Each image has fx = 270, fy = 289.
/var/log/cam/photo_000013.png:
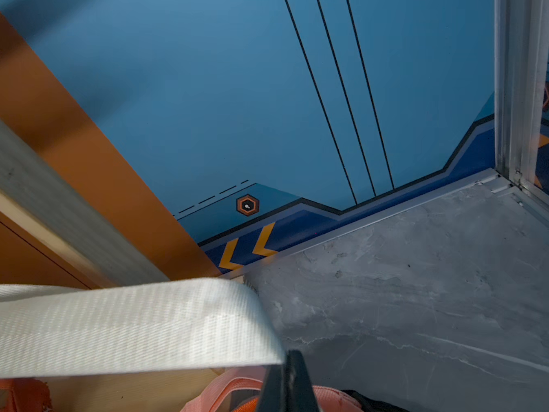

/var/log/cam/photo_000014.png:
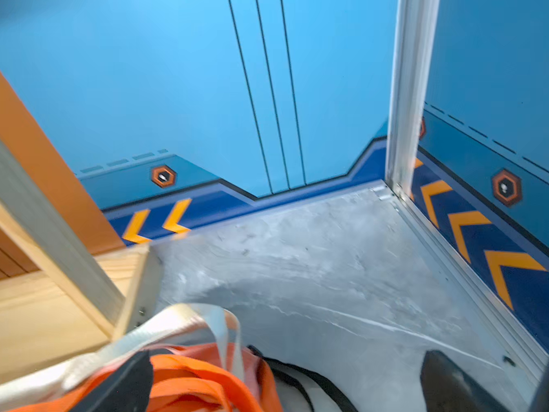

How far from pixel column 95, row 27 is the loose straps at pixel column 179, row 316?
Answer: 36.9 centimetres.
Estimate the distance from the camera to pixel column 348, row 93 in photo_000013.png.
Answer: 41.4 centimetres.
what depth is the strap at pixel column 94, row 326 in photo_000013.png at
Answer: 12.6 centimetres.
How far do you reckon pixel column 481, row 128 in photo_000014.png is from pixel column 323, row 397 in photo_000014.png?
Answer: 37.5 centimetres.
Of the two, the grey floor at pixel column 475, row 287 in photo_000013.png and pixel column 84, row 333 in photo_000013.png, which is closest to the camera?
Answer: Pixel column 84, row 333 in photo_000013.png.
